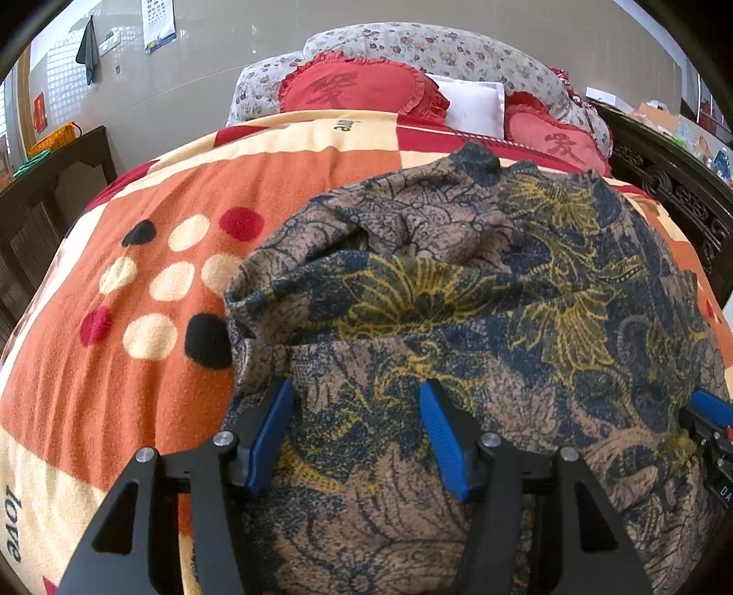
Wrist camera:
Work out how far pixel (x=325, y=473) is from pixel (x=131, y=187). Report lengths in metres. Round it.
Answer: approx 0.35 metres
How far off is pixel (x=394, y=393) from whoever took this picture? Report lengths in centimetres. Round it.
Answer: Somewhere near 11 centimetres.
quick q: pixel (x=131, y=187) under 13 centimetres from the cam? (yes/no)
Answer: No.
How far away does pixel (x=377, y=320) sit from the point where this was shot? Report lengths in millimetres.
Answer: Pixel (x=377, y=320) sits about 127 millimetres away.
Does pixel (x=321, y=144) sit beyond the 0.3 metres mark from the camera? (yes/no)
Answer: No.
